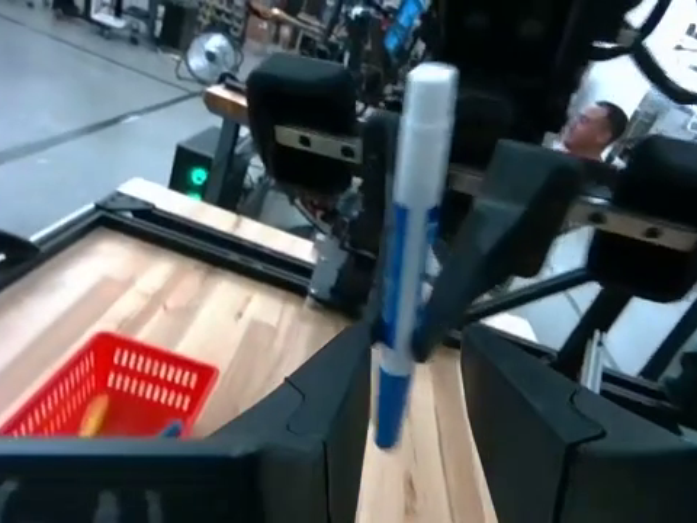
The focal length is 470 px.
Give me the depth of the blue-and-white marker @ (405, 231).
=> about 0.116 meters
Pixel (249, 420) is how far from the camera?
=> about 0.063 meters
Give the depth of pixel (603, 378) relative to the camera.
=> about 0.743 meters
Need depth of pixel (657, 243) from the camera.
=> about 0.161 meters
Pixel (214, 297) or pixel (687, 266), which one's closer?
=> pixel (687, 266)
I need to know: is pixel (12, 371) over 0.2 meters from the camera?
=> yes
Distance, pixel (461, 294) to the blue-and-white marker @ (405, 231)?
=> about 0.036 meters
